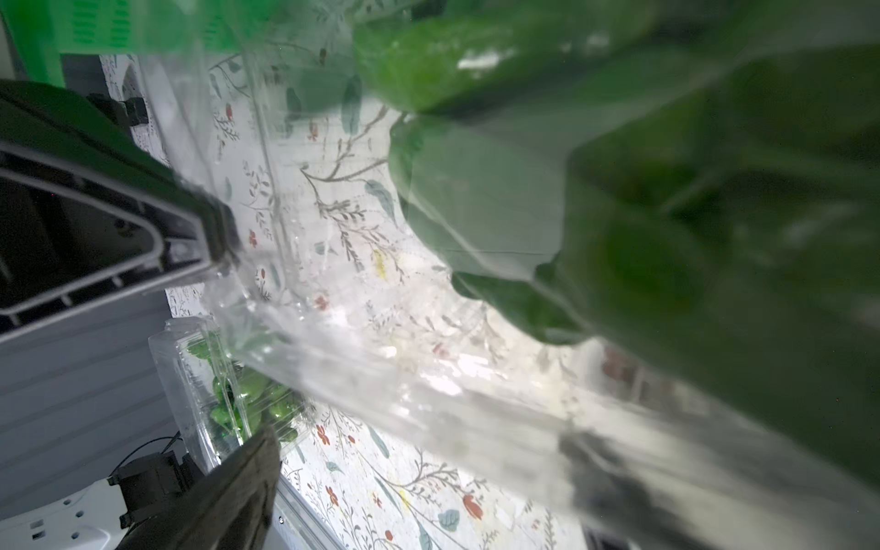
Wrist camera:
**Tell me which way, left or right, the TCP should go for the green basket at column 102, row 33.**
left

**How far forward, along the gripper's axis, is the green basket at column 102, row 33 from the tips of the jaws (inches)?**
3.6in

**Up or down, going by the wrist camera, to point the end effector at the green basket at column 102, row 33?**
up

